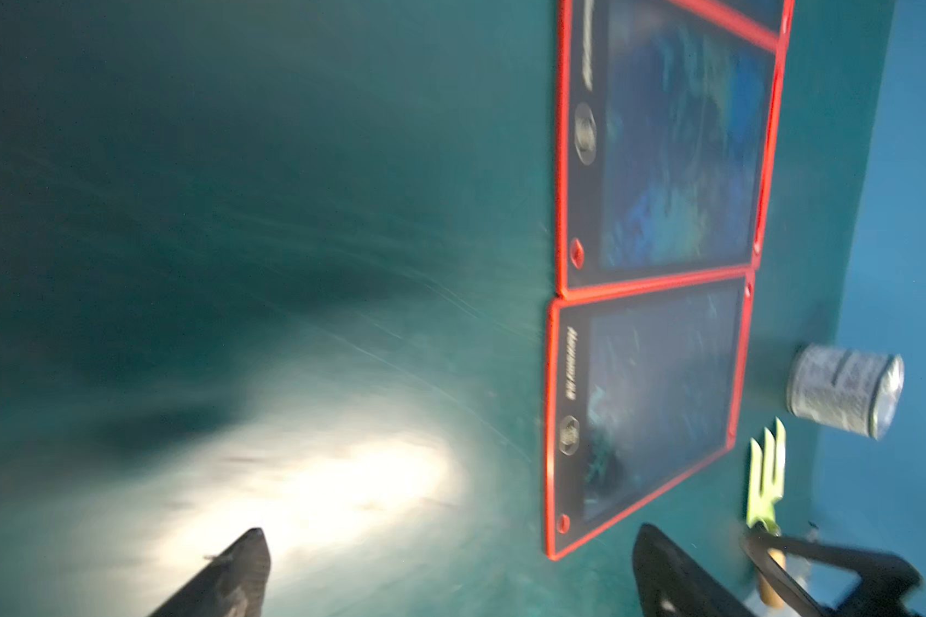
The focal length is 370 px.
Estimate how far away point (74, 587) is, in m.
0.106
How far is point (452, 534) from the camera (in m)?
0.176
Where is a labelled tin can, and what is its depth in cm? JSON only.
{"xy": [846, 386], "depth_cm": 32.6}
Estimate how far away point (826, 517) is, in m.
0.466
